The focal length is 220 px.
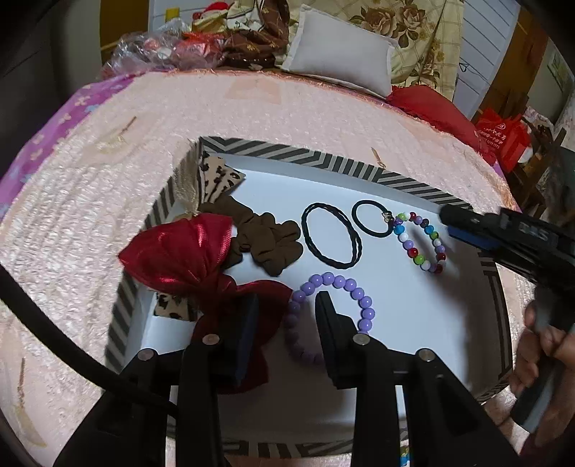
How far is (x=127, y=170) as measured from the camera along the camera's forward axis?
19.4 centimetres

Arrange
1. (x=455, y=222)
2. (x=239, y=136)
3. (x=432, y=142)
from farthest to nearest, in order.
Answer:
1. (x=432, y=142)
2. (x=239, y=136)
3. (x=455, y=222)

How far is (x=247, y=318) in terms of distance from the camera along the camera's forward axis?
0.095 metres

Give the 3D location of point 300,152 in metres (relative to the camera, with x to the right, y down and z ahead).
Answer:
(0.012, -0.082, 0.193)

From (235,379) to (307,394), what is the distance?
81mm

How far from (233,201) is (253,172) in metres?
0.061

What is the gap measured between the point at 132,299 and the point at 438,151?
0.536 m

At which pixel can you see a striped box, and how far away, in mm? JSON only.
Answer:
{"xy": [316, 161], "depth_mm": 200}

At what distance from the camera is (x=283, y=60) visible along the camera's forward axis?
1.878 feet

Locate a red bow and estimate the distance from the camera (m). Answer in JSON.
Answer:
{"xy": [187, 255], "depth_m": 0.112}

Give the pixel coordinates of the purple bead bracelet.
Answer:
(354, 291)

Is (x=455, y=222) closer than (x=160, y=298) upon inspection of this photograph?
No

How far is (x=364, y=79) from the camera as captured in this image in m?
0.582

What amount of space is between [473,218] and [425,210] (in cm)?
10.7

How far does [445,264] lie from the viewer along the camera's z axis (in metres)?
0.195

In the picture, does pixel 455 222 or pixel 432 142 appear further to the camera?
pixel 432 142

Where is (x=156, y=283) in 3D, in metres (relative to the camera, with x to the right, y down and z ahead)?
(-0.074, 0.024, 0.106)

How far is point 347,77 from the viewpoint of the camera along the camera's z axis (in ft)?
1.918

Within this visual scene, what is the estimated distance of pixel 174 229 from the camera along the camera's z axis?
11.5cm

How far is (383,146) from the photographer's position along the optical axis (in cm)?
31.0
